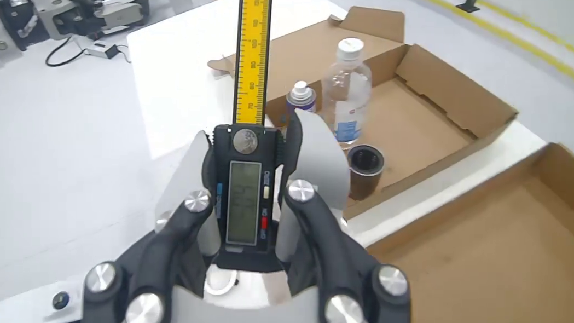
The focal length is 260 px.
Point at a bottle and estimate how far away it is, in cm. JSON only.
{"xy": [346, 86], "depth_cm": 33.9}
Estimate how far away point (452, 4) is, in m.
2.069
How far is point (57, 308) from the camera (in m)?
0.691
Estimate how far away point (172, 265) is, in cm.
6.9
